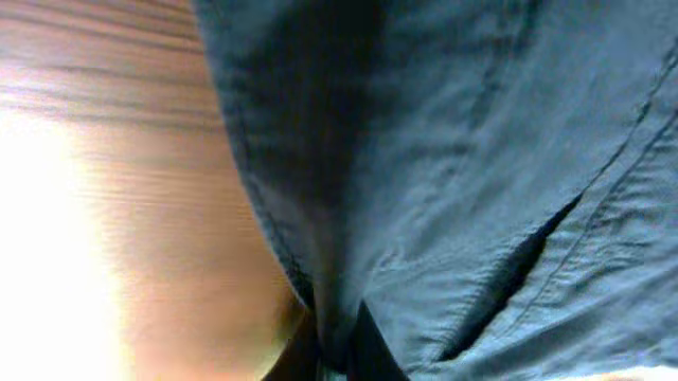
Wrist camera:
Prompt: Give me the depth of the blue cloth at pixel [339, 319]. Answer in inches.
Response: Maybe 3.1 inches.

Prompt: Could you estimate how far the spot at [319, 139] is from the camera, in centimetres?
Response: About 9.5 centimetres from the camera.

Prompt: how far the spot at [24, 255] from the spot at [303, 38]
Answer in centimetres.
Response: Best guess: 9.9 centimetres.

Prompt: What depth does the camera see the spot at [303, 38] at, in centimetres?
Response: 7.9 centimetres, roughly.

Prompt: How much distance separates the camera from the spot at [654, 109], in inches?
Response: Maybe 4.5 inches.

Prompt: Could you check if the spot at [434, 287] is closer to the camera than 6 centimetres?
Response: No

